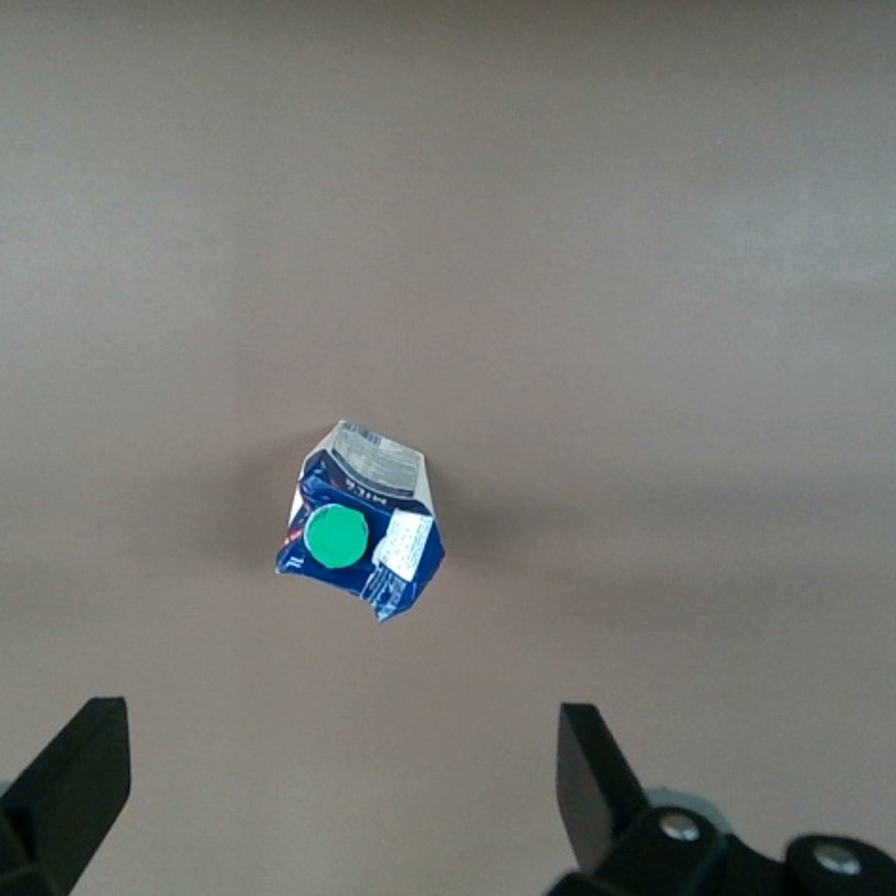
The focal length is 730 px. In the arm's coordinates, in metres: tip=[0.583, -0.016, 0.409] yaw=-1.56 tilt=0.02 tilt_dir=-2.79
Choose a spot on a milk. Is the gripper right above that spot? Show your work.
Milk: at (361, 523)
Where the gripper would land: (371, 512)
Gap right in the picture ≈ -0.005 m
Gap up in the picture ≈ -0.005 m
Picture right, in the arm's axes = (cos(yaw), sin(yaw)) = (cos(-1.56), sin(-1.56)) = (0.011, -1.000)
Picture up, in the arm's axes = (-sin(yaw), cos(yaw)) = (1.000, 0.011)
Move = gap right · picture right + gap up · picture up = -0.005 · (0.011, -1.000) + (-0.005) · (1.000, 0.011) = (-0.005, 0.005) m
Goal = tip + move = (0.583, -0.016) + (-0.005, 0.005) = (0.578, -0.011) m
Length of the move = √((-0.005)² + 0.005²) = 0.007 m
Lined up (within 0.02 m)? 0.007 < 0.02, so yes
